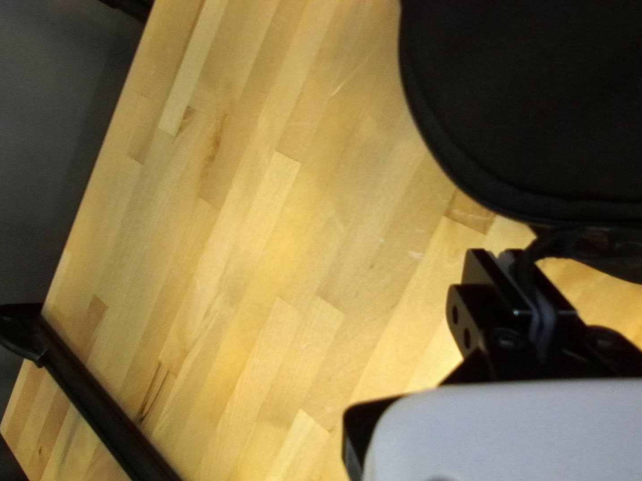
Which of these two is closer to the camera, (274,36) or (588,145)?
(588,145)

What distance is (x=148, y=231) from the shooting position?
42.7 cm

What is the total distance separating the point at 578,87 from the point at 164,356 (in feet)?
1.17

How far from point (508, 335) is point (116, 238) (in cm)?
41.4

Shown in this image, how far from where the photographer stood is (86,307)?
1.529 ft

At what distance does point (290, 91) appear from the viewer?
1.172ft

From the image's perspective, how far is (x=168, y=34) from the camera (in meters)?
0.44

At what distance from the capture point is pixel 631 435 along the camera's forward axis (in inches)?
2.84

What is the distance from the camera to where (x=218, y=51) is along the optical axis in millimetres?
402

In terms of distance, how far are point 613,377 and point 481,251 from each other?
56 millimetres

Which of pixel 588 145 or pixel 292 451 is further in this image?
pixel 292 451

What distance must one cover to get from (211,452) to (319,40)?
12.75 inches

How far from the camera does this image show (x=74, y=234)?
1.603 feet

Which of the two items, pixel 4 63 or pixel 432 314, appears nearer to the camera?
pixel 432 314

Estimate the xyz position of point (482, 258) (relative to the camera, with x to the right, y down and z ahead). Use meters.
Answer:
(0.050, 0.006, 0.146)

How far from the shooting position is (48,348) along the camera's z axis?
18.14 inches

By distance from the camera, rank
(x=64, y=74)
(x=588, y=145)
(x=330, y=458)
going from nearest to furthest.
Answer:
(x=588, y=145) → (x=330, y=458) → (x=64, y=74)

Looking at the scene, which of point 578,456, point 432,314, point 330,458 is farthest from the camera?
point 330,458

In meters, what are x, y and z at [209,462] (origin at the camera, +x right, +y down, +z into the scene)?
(-0.087, 0.173, 0.361)

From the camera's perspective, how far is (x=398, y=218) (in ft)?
0.99

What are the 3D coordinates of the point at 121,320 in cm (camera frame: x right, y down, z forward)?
(-18.7, 7.5, 43.5)

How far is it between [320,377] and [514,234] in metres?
0.15

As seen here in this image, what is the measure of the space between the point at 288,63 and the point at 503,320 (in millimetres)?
292
